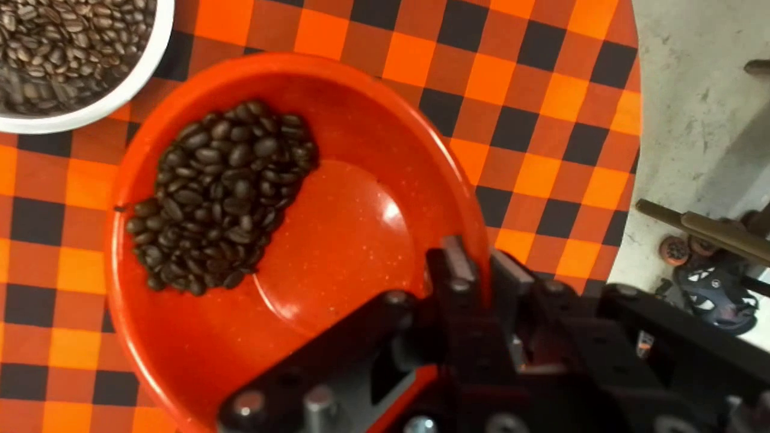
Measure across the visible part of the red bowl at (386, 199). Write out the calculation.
True span ≈ 14.5 cm
Opposite edges: (109, 305), (432, 127)
Span in the image = √((432 − 109)² + (305 − 127)²) = 369 px
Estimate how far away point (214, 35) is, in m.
0.366
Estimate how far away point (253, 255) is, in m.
0.212
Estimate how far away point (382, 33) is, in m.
0.388
